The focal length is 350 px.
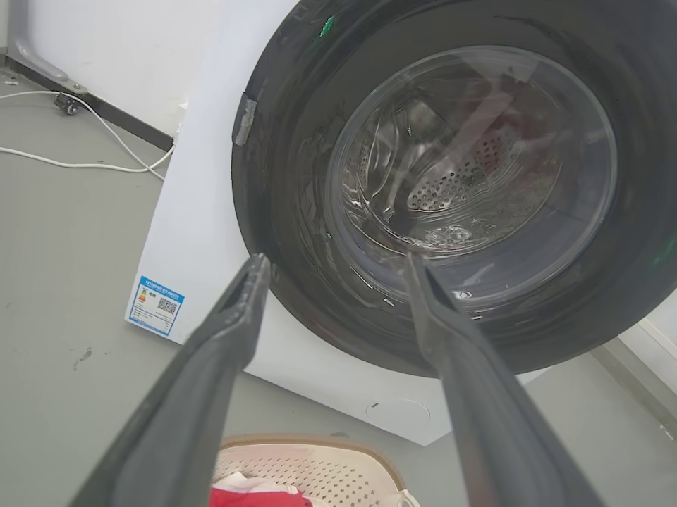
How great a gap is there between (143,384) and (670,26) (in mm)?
758

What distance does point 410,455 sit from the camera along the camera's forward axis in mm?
693

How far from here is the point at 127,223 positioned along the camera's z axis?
789 mm

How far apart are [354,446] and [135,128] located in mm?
1064

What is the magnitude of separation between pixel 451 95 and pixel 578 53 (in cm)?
11.8

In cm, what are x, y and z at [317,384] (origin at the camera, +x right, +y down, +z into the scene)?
(-3.7, 23.4, 62.6)

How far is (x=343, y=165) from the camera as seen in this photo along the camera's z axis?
40.4 centimetres

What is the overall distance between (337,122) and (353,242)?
16.2 centimetres

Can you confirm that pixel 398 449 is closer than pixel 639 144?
No

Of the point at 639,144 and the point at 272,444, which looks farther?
the point at 272,444

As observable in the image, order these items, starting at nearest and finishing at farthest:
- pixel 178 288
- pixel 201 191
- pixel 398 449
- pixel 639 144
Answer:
1. pixel 639 144
2. pixel 201 191
3. pixel 178 288
4. pixel 398 449

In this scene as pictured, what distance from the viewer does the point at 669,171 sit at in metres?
0.313

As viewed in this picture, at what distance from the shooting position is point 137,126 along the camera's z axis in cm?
103.0

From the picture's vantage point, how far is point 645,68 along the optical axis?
274mm

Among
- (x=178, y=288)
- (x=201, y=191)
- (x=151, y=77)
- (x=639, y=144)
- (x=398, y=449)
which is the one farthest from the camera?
(x=151, y=77)

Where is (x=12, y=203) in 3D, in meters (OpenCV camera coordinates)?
(-0.649, -0.099, 0.675)

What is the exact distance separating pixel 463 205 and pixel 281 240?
0.245 m

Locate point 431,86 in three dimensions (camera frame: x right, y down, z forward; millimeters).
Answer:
(97, -177, 357)

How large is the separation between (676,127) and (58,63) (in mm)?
1341

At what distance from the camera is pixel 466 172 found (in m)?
0.429

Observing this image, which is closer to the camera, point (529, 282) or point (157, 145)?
point (529, 282)

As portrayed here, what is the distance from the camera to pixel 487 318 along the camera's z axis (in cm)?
45.4

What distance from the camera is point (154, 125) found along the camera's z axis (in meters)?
1.029
